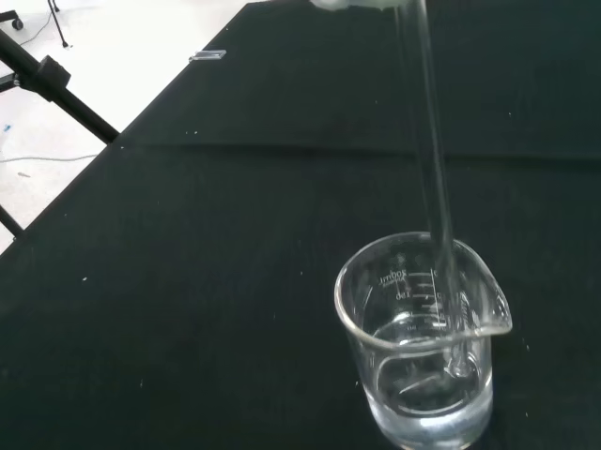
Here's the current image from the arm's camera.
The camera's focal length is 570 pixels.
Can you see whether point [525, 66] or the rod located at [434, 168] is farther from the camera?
Point [525, 66], it's more distant.
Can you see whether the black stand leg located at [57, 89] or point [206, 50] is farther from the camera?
Point [206, 50], it's more distant.
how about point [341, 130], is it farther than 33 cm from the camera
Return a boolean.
true
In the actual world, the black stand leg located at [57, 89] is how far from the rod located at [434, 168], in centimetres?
I'd say 38.4 cm.
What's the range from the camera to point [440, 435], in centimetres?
27.7 cm from the camera.
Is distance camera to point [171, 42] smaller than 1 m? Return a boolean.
false
